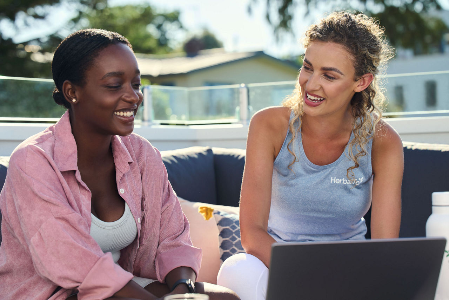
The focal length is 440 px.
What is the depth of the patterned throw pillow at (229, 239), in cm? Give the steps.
Endpoints: (215, 210), (223, 262)
True size ≈ 28.2 cm
Apparent size = √((223 - 215)² + (262 - 210)²) = 53 px
Depth = focal length × true size / apparent size = 440 × 28.2 / 53 = 234.1 cm
